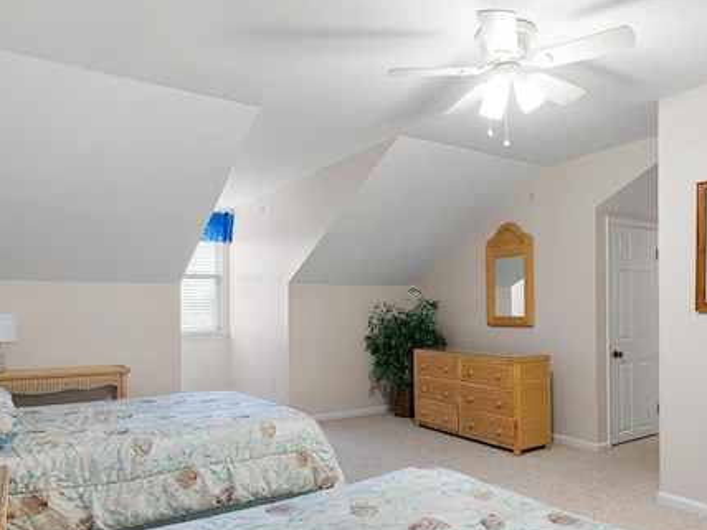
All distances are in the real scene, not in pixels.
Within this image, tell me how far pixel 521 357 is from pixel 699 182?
202 centimetres

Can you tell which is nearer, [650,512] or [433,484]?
[433,484]

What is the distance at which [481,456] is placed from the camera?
450cm

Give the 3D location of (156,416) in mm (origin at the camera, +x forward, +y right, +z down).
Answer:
(3253, -1098, 853)

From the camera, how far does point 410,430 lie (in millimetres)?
5480

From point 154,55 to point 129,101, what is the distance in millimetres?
561

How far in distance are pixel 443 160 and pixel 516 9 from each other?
7.74 feet

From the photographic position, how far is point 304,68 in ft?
9.99

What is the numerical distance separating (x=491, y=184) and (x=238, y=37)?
303 cm

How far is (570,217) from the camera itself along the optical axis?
4829 millimetres

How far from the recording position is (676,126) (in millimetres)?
3364

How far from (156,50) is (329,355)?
3.79 metres

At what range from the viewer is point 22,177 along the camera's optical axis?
12.5ft

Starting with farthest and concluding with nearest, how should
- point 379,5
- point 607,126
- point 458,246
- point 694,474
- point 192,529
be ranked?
1. point 458,246
2. point 607,126
3. point 694,474
4. point 379,5
5. point 192,529

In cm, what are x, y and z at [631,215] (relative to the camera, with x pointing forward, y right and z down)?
(486, 235, -41)

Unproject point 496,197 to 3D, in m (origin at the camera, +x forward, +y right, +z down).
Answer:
(5.40, 1.33, -0.62)

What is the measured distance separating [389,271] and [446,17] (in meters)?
3.85

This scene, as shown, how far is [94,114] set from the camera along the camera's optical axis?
3.46m

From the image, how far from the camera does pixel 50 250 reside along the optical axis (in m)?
4.49

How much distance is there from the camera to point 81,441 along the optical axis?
269cm

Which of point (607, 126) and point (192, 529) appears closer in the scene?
point (192, 529)

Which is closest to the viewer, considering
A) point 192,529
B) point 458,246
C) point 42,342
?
point 192,529

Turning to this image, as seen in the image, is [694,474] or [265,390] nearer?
[694,474]
